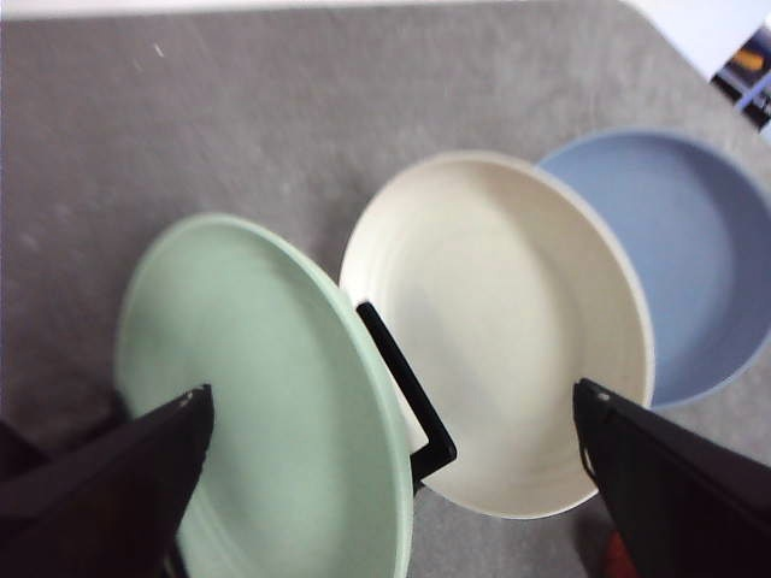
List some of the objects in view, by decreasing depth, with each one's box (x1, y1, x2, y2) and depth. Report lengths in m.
blue plate: [540, 130, 771, 407]; 0.378 m
cream plate: [341, 152, 654, 518]; 0.315 m

